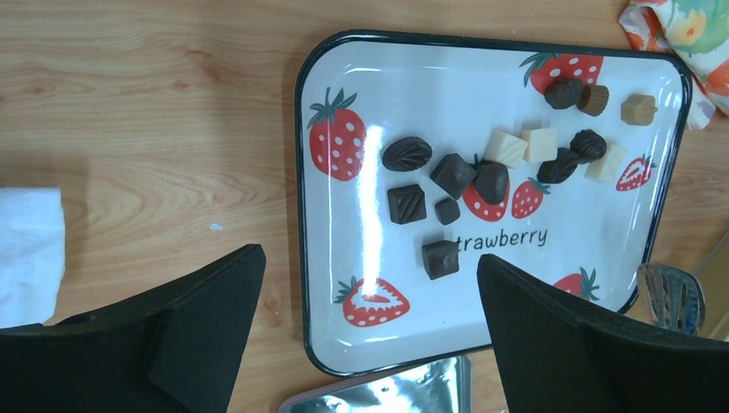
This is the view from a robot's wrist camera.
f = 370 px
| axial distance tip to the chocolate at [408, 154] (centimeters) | 12.1 |
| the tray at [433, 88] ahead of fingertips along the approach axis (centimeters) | 16.2 |
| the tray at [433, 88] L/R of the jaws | right |
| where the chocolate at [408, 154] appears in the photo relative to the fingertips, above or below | above |
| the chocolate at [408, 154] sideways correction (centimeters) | 2.5 right |
